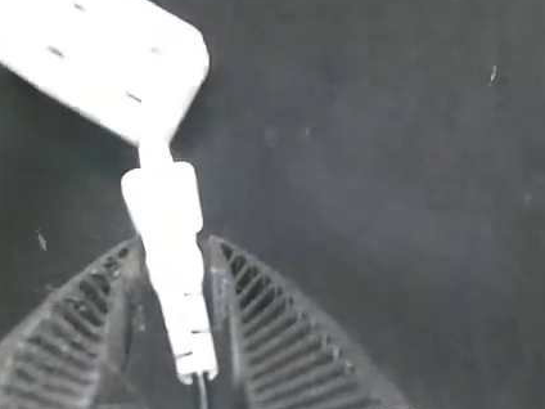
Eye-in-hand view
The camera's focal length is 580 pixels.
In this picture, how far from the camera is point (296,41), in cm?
Roughly 15.8 cm
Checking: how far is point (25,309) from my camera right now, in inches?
Roughly 6.1 in
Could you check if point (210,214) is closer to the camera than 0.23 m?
Yes
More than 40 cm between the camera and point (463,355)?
No
